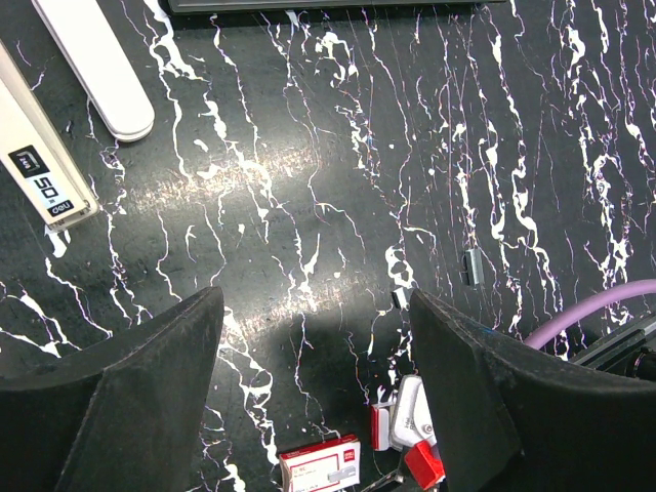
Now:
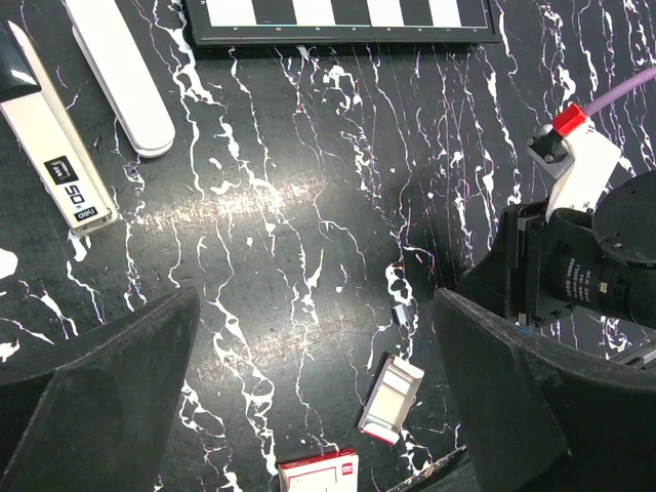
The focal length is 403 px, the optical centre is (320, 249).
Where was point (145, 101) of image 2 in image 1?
[118, 80]
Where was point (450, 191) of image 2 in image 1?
[452, 166]
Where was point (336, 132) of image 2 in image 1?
[331, 107]
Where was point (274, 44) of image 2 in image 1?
[260, 10]
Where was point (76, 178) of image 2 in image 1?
[46, 170]
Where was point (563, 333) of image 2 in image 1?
[565, 309]
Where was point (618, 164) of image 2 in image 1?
[627, 131]
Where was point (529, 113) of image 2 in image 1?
[535, 79]
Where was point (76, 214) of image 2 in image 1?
[50, 209]
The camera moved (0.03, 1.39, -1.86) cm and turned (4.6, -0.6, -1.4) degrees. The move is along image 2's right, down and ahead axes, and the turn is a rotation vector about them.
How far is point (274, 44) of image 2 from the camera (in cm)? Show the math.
In image 1: (260, 10)
Lens distortion: small
With the camera's turn undone = (260, 10) rotated by (-4.6, 0.6, 1.4) degrees = (272, 51)
Shift in y = 51 - 44 = 7 px, too small to triangulate
Depth ~ 32.8 cm
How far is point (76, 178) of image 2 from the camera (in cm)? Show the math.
In image 1: (46, 170)
Lens distortion: small
With the camera's turn undone = (46, 170) rotated by (-4.6, 0.6, 1.4) degrees = (57, 197)
Shift in x = 57 - 76 = -19 px
Pixels from centre = 57 - 320 = -263 px
Depth = (focal length * move right - pixels from centre * move ahead) / shift = (403 * 0.03 - (-263) * (-1.86)) / (-19) = (12.09 - 489.18) / (-19) = -477.09 / (-19) = 25.1 cm
